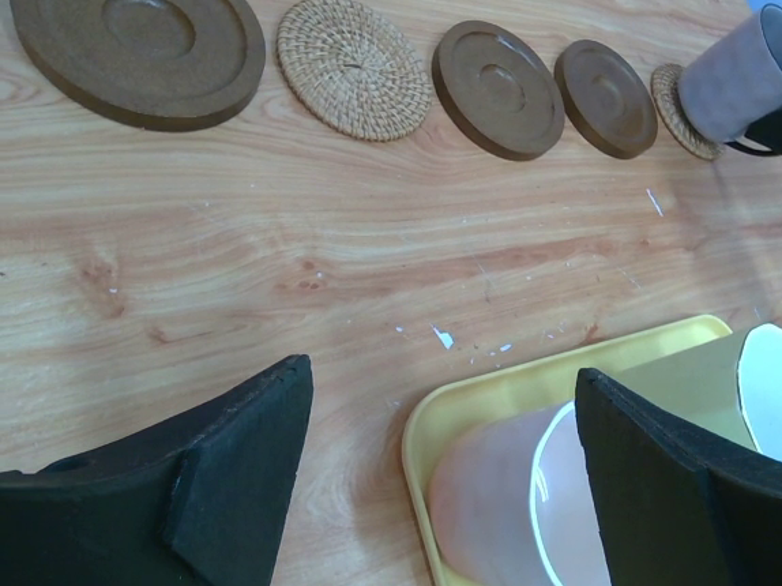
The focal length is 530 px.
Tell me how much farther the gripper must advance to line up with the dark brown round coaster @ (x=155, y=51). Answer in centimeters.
roughly 17.9 cm
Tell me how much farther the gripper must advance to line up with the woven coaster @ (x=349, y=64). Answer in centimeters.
roughly 23.6 cm
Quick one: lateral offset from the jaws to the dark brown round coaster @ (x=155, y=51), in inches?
5.7 in left
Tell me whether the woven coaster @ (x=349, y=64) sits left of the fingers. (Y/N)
Y
